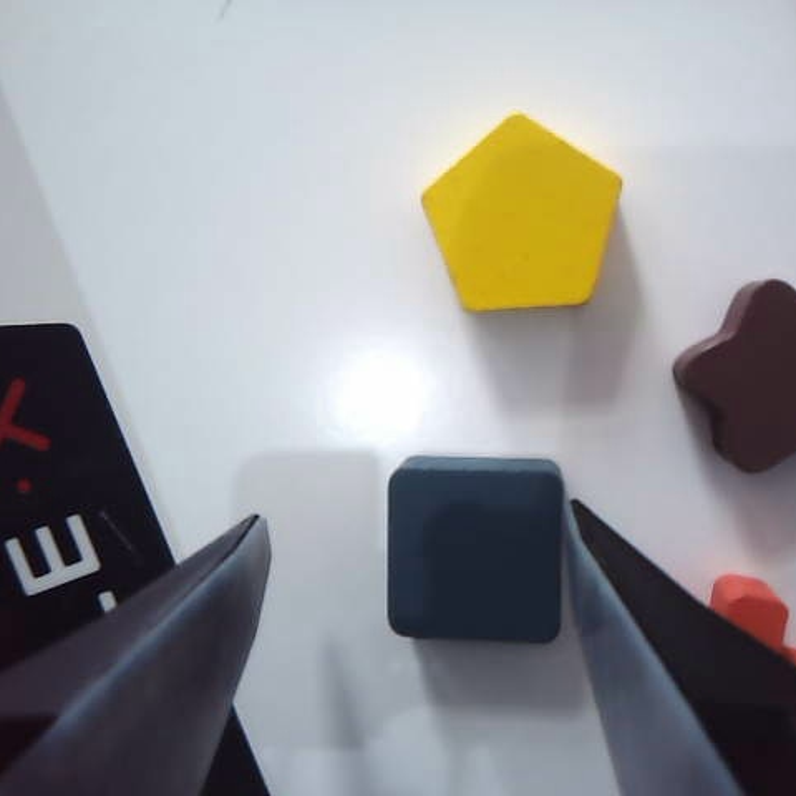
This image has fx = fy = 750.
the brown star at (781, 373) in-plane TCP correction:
right: 2.5 in; up: 1.1 in
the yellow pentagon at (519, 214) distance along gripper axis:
0.8 in
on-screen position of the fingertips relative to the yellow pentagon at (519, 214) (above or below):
below
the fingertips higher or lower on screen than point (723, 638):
higher
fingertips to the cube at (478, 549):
0.5 in
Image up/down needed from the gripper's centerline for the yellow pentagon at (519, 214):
up
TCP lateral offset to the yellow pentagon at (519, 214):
right: 0.8 in
